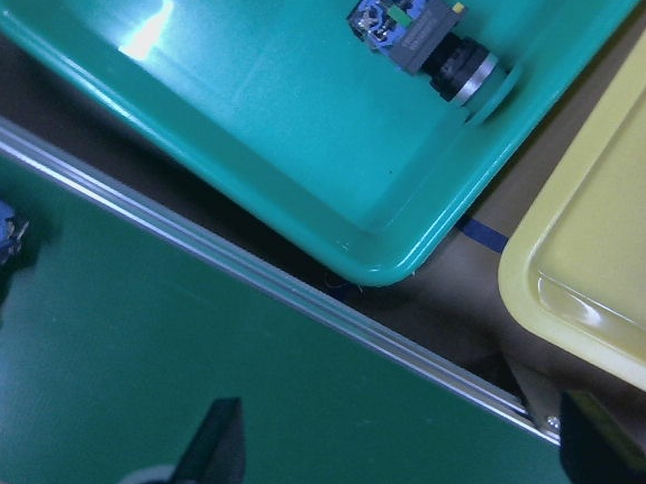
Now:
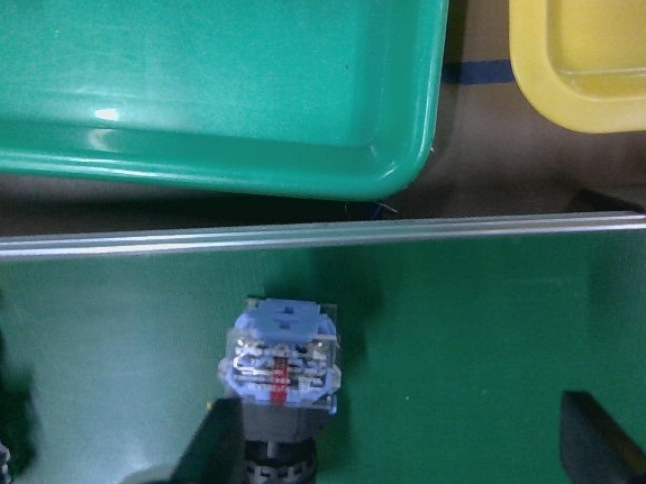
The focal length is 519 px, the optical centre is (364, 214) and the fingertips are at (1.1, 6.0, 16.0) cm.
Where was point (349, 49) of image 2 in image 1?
[400, 162]
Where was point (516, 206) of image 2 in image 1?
[448, 337]
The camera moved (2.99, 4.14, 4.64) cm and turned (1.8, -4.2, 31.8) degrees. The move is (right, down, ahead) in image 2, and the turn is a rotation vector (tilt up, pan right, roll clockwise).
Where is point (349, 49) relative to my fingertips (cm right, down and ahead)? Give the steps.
In image 1: (400, 162)
Lens distortion: small
Without the rotation = (400, 162) rotated by (-1.8, 4.2, -31.8) degrees = (408, 156)
Disparity in y = 156 - 49 = 107 px
Pixels from centre = 156 - 214 = -58 px
Depth = (focal length * move down - pixels from centre * move ahead) / disparity = (519 * 4.14 - (-58) * 4.64) / 107 = (2148.66 - (-269.12)) / 107 = 2417.78 / 107 = 22.6 cm
Right of the camera = (x - centre x) * depth / focal length = (349 - 364) * 22.6 / 519 = -0.7 cm
Down from the camera = (y - centre y) * depth / focal length = (49 - 214) * 22.6 / 519 = -7.2 cm
Offset = (right, down, depth) - fingertips = (-0.7, -7.2, 22.6) - (1.1, 6.0, 16.0) = (-1.8, -13.2, 6.6) cm
Between the fingers? no
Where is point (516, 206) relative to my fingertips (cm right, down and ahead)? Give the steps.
In image 1: (448, 337)
Lens distortion: small
Without the rotation = (448, 337) rotated by (-1.8, 4.2, -31.8) degrees = (545, 281)
Disparity in y = 281 - 206 = 75 px
Pixels from centre = 281 - 214 = 67 px
Depth = (focal length * move down - pixels from centre * move ahead) / disparity = (519 * 4.14 - 67 * 4.64) / 75 = (2148.66 - 310.88) / 75 = 1837.78 / 75 = 24.5 cm
Right of the camera = (x - centre x) * depth / focal length = (516 - 364) * 24.5 / 519 = 7.2 cm
Down from the camera = (y - centre y) * depth / focal length = (206 - 214) * 24.5 / 519 = -0.4 cm
Offset = (right, down, depth) - fingertips = (7.2, -0.4, 24.5) - (1.1, 6.0, 16.0) = (6.1, -6.4, 8.5) cm
Between the fingers? no
